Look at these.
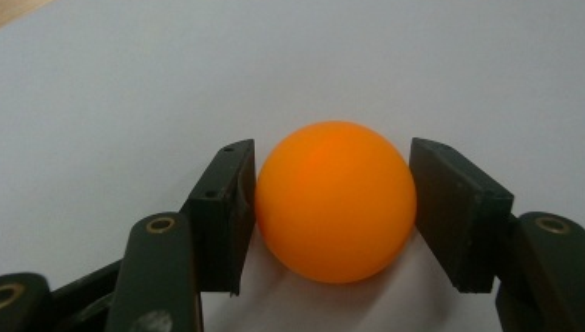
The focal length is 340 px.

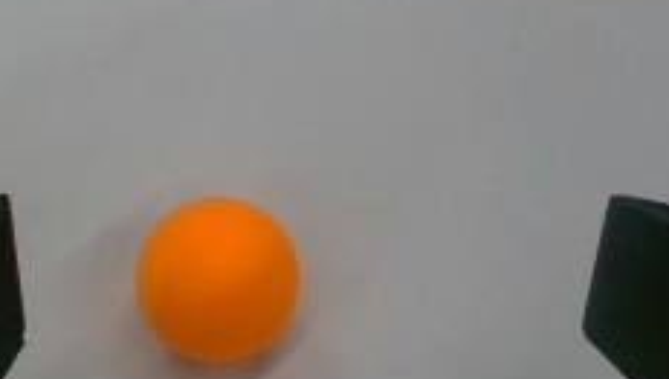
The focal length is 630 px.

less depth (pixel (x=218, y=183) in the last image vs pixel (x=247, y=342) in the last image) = pixel (x=247, y=342) in the last image
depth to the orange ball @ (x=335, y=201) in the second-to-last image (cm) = 8
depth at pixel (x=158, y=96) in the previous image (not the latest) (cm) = 13
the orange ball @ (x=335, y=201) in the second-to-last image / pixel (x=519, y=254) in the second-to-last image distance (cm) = 4
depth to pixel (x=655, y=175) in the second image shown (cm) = 24
